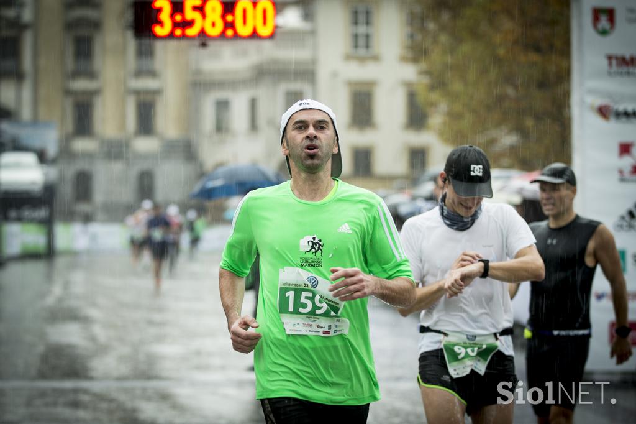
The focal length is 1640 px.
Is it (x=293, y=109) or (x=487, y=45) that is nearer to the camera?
(x=293, y=109)

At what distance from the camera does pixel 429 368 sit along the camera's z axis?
8.29 m

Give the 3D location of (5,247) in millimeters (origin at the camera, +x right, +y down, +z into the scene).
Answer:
(-10488, 1179, 55062)

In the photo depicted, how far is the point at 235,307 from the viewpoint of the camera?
22.7 ft

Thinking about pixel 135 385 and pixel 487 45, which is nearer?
pixel 135 385

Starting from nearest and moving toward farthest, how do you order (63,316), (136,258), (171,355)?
(171,355) < (63,316) < (136,258)

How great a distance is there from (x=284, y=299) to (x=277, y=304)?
4 centimetres

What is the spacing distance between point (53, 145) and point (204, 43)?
167ft

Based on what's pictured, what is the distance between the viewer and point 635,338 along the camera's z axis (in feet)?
52.6

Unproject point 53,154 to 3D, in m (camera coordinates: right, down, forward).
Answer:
(-10.65, -2.31, 66.00)

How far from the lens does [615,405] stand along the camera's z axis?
1455 centimetres

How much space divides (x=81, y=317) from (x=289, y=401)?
23928mm

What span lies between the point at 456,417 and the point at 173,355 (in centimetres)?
1362

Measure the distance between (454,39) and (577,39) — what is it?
29658mm

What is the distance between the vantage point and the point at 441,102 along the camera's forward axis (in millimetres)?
50094

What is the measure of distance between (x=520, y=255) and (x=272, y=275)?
6.94 ft

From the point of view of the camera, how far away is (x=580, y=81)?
52.3 ft

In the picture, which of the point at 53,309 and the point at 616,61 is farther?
the point at 53,309

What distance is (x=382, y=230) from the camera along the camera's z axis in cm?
682

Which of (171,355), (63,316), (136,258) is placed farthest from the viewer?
(136,258)

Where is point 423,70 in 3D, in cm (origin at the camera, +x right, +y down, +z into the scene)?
(330, -443, 5141)

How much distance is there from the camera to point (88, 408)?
14633 mm

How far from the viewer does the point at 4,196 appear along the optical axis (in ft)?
198
